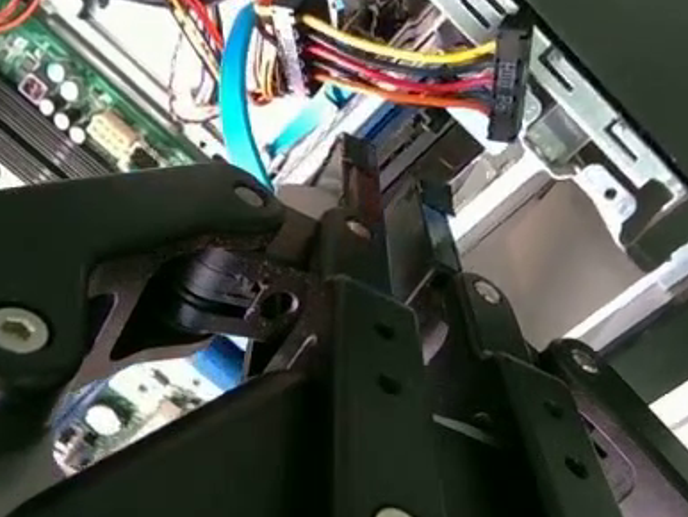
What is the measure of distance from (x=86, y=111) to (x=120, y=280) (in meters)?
0.269

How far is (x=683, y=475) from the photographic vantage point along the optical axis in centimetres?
10.3

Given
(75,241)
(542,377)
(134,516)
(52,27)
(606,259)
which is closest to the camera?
(134,516)

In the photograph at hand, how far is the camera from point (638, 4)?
0.144m

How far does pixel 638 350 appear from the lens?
17.8cm

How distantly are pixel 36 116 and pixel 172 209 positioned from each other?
0.268m

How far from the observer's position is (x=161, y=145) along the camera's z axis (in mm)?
340

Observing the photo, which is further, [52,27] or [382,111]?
[52,27]

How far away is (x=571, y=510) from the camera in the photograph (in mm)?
78

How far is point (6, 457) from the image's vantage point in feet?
0.232

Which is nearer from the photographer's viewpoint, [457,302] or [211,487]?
[211,487]

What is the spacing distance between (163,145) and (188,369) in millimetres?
131

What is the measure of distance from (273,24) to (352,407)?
0.343ft

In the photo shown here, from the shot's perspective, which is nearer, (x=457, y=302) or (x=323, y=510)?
(x=323, y=510)

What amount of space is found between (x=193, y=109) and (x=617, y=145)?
0.721 ft

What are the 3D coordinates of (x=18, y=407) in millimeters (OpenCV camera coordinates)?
(-31, 14, 66)

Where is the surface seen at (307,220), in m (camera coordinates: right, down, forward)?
(-0.006, -0.007, 0.125)

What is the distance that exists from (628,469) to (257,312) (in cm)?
6.2

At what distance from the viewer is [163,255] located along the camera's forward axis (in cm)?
9.7

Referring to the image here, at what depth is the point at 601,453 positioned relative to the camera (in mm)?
112

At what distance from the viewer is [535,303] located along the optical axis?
0.243 m

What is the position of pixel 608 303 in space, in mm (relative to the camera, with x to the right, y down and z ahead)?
(68, 12, 182)

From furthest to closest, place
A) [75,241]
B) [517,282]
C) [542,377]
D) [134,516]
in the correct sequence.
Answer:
1. [517,282]
2. [542,377]
3. [75,241]
4. [134,516]
